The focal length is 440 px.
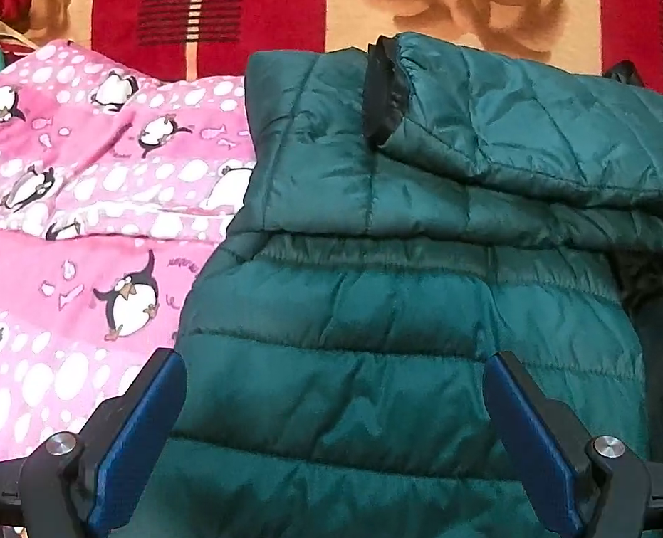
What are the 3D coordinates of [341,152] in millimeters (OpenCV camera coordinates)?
(5, -57, 212)

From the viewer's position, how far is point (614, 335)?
17.4 cm

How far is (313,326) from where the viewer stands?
17.6 cm

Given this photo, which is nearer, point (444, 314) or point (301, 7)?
point (444, 314)

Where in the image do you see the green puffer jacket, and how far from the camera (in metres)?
(411, 351), 0.171 metres

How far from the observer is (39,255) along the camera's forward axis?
25.2 cm

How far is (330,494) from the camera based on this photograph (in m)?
0.137

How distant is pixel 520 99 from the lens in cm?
22.5

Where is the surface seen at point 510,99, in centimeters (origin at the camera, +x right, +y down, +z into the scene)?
(10.3, -9.6, 22.4)

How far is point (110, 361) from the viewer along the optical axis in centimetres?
18.9

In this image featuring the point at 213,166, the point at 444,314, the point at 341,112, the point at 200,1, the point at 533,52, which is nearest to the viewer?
the point at 444,314

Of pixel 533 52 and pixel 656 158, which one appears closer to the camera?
pixel 656 158

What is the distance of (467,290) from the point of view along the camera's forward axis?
18.7 centimetres

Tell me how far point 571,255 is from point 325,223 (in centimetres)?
12.7

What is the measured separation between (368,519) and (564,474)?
8.5 centimetres

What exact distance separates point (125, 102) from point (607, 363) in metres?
0.404

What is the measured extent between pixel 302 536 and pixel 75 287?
19.1cm

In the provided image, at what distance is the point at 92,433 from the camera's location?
0.249 feet
